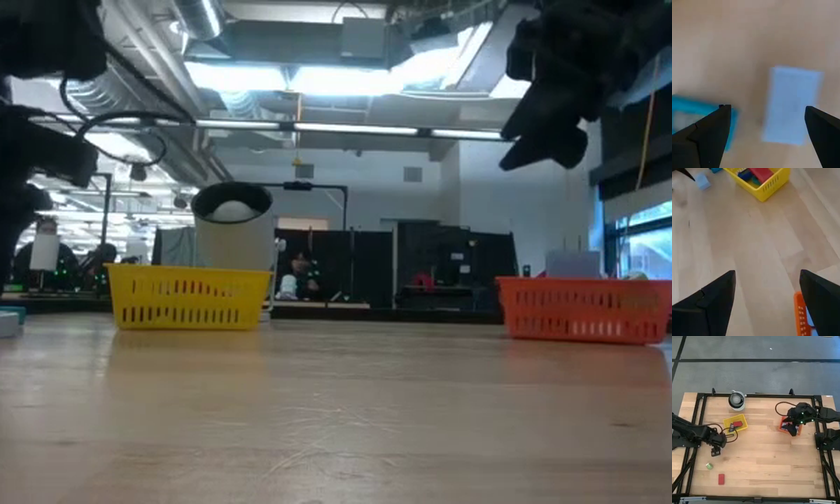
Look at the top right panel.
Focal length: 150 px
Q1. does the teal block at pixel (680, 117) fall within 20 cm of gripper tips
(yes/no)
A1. yes

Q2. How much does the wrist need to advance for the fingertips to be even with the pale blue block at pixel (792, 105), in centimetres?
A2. about 2.3 cm

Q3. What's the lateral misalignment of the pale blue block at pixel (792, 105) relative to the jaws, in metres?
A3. 0.024 m to the right

